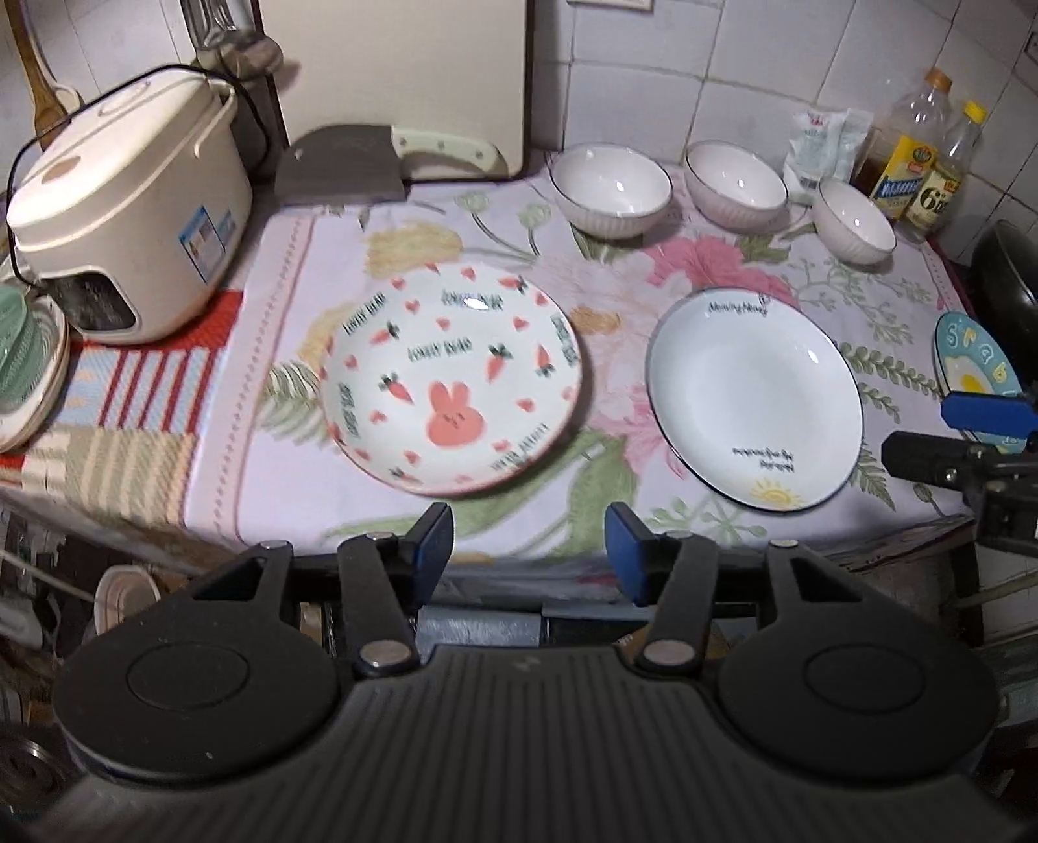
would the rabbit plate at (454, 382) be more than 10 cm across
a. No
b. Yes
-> b
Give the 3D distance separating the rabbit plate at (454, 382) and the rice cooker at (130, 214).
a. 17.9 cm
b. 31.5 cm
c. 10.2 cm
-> b
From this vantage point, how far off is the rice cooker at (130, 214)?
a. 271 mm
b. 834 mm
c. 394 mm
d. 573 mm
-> a
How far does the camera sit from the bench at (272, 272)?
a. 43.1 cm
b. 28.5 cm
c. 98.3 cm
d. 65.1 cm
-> a
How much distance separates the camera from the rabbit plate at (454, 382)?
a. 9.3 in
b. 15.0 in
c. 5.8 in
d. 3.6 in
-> b
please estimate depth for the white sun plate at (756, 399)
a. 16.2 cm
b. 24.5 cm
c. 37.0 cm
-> c
